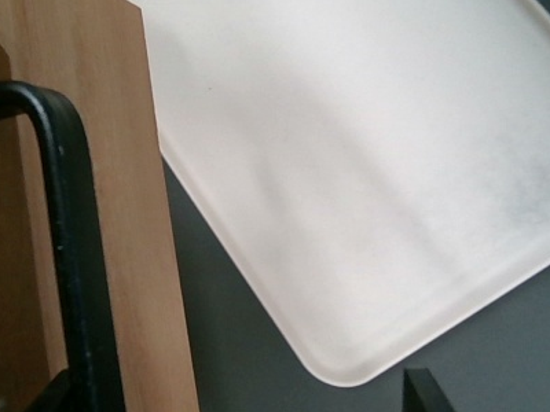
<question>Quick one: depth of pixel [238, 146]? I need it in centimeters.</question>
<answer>41.2 centimeters.</answer>
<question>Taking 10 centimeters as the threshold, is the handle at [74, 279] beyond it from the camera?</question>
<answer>Yes.</answer>
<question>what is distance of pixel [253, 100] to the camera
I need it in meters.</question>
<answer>0.407 meters.</answer>
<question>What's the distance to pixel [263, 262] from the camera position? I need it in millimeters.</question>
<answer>408 millimeters.</answer>
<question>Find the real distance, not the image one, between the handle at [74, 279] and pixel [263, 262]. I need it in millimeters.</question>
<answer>281 millimeters.</answer>
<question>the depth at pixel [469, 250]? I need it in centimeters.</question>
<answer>35.6 centimeters.</answer>
